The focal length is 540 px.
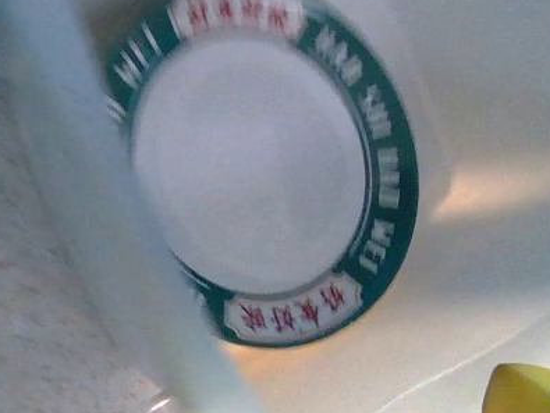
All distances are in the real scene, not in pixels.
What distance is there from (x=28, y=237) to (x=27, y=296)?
0.097 ft

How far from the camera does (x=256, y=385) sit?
310 millimetres

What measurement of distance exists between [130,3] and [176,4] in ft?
0.168

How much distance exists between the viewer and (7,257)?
0.827ft

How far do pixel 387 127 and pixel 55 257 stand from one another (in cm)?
19.5

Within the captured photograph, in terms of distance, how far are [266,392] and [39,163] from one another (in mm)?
178

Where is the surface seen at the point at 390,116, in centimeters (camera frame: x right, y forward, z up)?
(6.4, 31.5, 5.1)

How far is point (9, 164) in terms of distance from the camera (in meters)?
0.259

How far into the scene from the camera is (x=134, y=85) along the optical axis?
0.254 m

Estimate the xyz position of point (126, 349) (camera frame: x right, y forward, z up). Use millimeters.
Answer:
(-77, 275, -74)

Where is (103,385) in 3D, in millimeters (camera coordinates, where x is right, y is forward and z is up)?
(-87, 268, -91)

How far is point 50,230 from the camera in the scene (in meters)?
0.266

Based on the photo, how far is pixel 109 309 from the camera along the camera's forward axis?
26.9 centimetres

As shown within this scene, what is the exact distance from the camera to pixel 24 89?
0.262 meters

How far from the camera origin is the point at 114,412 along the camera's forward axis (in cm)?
26.8

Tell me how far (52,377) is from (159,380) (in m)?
0.056

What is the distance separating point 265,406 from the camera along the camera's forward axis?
31.1cm
